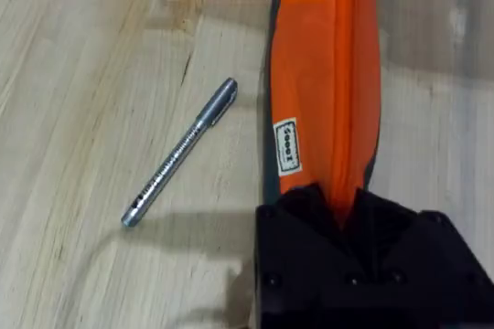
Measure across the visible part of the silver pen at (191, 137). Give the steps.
Actual size ≈ 14.1 cm
Edges: (124, 224), (235, 82)
Apparent size = √((235 − 124)² + (224 − 82)²) = 180 px
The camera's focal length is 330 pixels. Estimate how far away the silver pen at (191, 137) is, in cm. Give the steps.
Distance = focal length × actual size / apparent size = 330 × 14.1 / 180 = 25.9 cm
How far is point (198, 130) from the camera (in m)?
0.265
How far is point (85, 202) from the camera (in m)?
0.256
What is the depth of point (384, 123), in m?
0.278
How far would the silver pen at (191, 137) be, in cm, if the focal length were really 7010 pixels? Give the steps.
Distance = focal length × actual size / apparent size = 7010 × 14.1 / 180 = 549.1 cm
